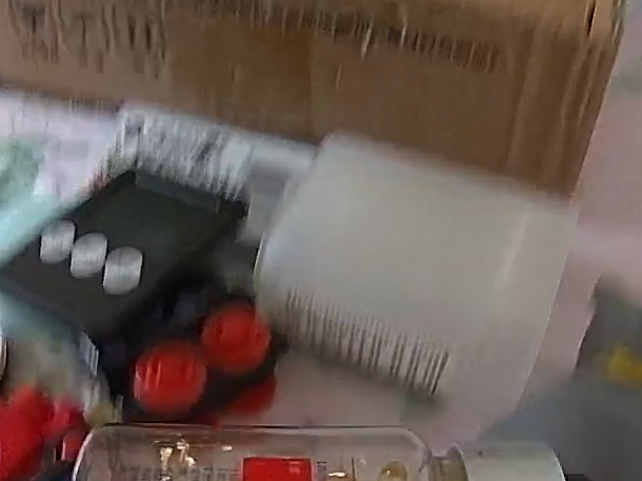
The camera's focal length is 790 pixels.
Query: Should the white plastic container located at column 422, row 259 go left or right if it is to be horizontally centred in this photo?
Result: left
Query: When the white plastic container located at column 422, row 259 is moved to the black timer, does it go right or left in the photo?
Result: left
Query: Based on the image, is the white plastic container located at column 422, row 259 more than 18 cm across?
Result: No
